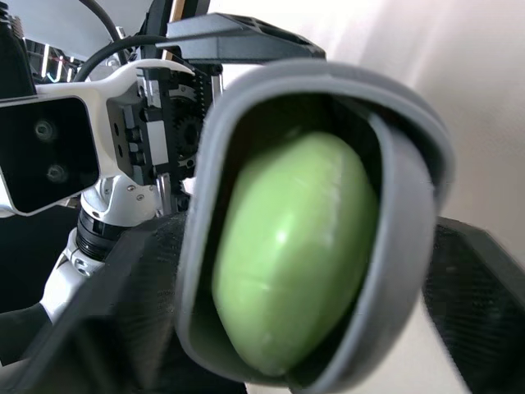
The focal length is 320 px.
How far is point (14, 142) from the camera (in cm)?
12.0
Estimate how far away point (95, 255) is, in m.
0.27
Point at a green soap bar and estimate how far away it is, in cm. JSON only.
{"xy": [299, 230], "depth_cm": 5.3}
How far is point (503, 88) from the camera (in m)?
0.11
